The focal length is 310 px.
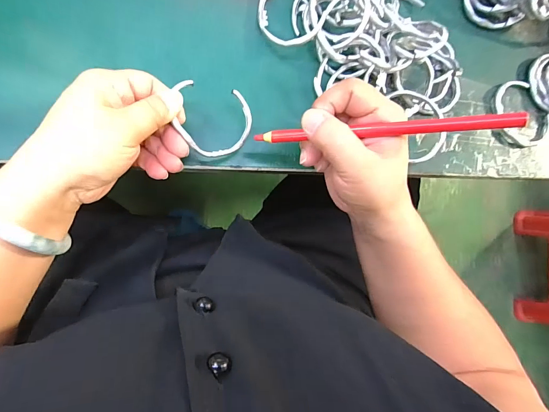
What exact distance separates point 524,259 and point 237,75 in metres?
1.305

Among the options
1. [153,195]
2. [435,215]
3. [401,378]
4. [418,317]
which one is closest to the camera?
[401,378]

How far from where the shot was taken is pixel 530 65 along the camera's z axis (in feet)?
1.104

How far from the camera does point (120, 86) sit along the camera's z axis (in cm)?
20.0

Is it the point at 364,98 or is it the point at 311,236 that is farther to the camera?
the point at 311,236

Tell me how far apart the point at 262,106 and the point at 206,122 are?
5.3 cm

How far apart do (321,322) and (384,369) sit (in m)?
0.040

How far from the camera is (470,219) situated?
1148 millimetres

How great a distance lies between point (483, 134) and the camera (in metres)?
0.322

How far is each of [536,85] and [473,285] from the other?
0.999 metres

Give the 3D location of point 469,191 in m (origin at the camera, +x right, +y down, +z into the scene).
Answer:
(0.648, -0.048, 1.125)

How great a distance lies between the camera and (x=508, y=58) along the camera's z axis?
33.4 centimetres

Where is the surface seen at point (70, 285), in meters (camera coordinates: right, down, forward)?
(-0.183, 0.070, 0.265)

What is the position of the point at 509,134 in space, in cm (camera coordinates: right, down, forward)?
(22.2, -6.9, 32.3)

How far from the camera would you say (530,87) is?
0.333 metres

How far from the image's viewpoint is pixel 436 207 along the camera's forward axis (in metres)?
1.140

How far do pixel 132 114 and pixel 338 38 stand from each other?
0.606ft

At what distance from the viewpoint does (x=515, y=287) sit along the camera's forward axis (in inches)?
46.75

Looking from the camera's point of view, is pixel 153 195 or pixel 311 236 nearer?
pixel 311 236

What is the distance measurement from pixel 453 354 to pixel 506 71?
27.3 cm

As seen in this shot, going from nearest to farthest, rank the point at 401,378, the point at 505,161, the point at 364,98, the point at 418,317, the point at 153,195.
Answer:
the point at 401,378 → the point at 364,98 → the point at 418,317 → the point at 505,161 → the point at 153,195

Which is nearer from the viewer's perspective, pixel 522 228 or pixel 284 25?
pixel 284 25

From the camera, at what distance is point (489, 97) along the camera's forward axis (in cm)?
32.7
